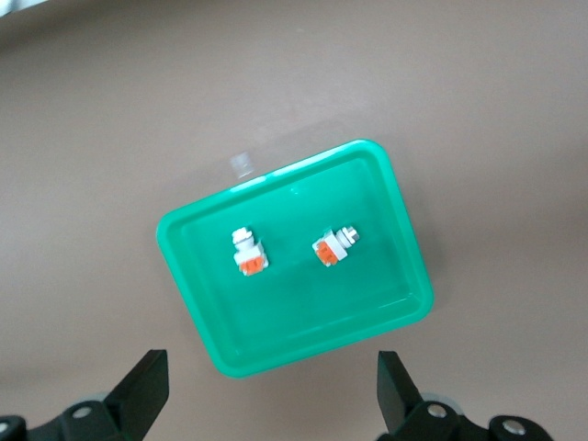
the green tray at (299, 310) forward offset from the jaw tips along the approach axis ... 0.372 metres
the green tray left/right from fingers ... right: 0.013 metres
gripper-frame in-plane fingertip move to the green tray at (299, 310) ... right: 0.013 metres, down: 0.101 metres
